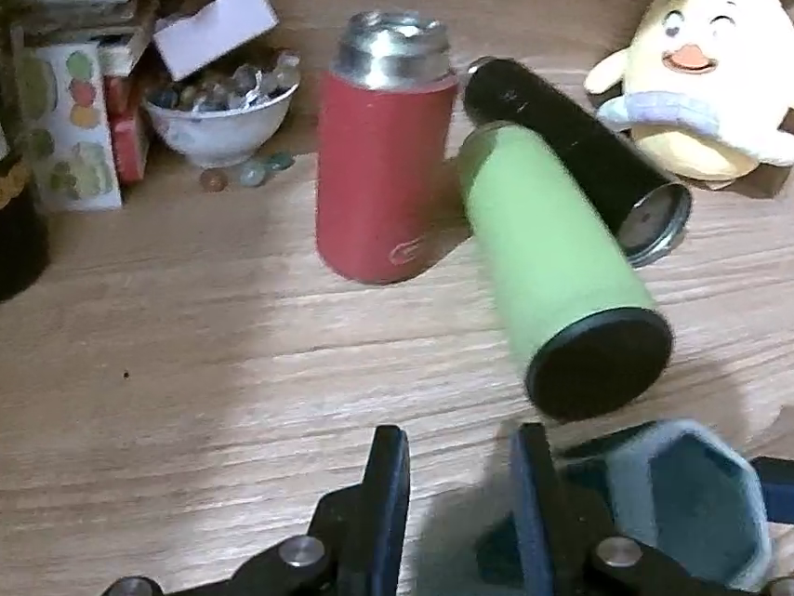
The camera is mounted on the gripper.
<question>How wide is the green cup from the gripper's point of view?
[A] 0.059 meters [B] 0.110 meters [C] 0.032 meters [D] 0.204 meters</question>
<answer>[A]</answer>
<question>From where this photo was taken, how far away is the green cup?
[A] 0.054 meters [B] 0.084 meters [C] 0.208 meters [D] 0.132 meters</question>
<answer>[C]</answer>
